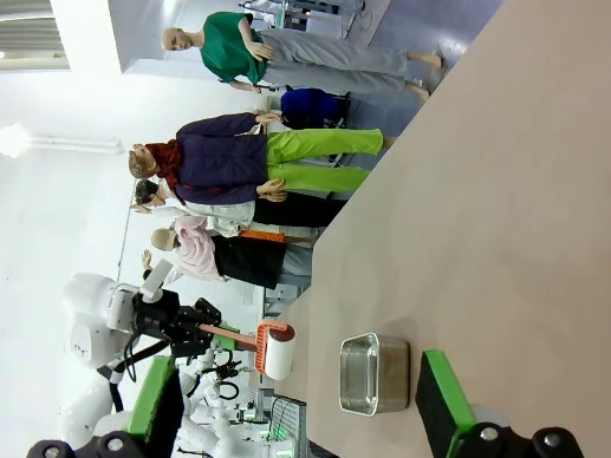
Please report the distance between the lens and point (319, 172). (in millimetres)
about 2711 mm

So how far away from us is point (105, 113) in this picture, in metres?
about 4.464 m

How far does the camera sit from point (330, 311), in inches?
about 41.8 in

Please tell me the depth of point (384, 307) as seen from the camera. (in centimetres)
about 73.5 cm

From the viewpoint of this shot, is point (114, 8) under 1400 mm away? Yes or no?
no

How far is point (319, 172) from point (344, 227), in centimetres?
about 171.2 cm

